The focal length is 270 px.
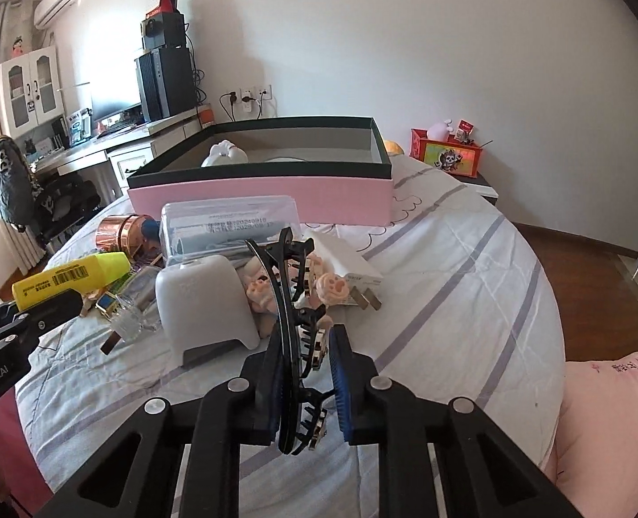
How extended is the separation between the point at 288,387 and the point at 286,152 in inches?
15.42

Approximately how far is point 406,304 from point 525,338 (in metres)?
0.089

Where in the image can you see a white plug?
(352,278)

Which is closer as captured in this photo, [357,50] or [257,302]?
[257,302]

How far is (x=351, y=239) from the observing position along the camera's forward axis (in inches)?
9.00

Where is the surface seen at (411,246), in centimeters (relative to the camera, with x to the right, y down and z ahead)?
(7.6, -1.1, 21.8)

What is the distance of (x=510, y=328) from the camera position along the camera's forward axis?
0.145 meters

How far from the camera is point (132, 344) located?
0.143 metres

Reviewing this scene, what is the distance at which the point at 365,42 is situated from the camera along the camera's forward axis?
1002 millimetres

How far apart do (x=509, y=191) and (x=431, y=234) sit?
1586mm

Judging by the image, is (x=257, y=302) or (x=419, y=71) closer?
(x=257, y=302)

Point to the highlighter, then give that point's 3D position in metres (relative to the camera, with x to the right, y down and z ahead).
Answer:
(71,278), at (-0.164, 0.012, 0.127)

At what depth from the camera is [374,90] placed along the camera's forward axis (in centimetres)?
115.4

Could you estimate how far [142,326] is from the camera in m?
0.152

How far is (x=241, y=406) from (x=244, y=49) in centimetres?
154.1

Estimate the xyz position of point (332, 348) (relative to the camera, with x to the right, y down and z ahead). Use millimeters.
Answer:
(5, 34, 101)

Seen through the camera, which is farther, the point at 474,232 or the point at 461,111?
the point at 461,111

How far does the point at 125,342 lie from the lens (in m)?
0.143

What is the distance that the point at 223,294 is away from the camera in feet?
0.439
